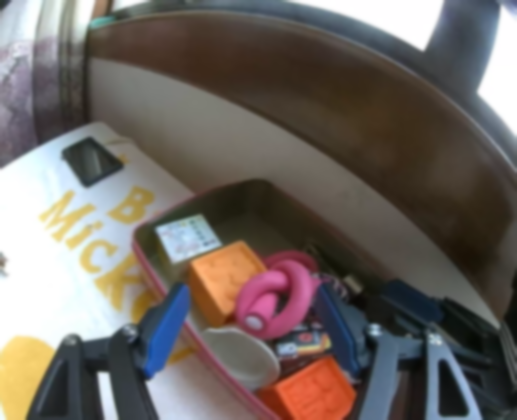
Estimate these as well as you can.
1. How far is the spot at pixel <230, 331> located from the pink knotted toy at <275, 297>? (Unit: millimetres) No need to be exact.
38
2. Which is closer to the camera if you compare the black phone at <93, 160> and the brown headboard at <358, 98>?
brown headboard
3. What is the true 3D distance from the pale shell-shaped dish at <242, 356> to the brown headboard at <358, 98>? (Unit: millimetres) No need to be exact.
224
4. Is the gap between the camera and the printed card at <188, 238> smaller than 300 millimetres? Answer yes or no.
yes
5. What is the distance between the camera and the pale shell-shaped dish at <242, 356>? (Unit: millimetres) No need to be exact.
129
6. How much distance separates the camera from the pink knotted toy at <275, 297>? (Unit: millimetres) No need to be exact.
140
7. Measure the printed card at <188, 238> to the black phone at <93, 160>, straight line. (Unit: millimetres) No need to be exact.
274
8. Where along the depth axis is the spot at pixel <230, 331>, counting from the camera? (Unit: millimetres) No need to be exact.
130
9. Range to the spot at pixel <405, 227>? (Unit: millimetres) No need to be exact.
188
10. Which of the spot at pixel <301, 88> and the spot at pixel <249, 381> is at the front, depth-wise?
spot at pixel <249, 381>
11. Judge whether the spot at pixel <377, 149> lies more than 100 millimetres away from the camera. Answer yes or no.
yes
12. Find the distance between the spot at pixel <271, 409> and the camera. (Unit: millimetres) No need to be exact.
111
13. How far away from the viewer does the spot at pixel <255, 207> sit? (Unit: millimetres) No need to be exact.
296
